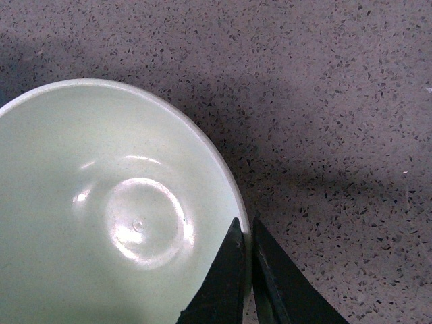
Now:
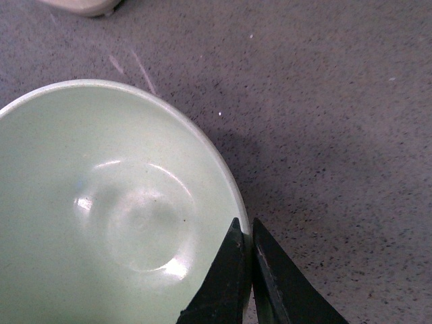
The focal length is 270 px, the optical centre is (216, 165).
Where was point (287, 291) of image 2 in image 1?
on the gripper
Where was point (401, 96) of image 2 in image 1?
out of view
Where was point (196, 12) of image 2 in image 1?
out of view
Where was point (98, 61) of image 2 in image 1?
out of view
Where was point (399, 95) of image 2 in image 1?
out of view
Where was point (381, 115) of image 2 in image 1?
out of view
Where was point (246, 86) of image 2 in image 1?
out of view
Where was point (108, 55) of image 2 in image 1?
out of view
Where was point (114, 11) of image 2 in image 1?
out of view
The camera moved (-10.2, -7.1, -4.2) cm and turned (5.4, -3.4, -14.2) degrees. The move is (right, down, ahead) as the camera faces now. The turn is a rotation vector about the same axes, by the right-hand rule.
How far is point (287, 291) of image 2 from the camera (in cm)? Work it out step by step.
In image 1: it moves with the camera, so can't triangulate
Estimated depth ≈ 6.6 cm
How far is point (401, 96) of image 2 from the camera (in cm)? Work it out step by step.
In image 1: out of view, so can't triangulate
Estimated depth ≈ 23.9 cm
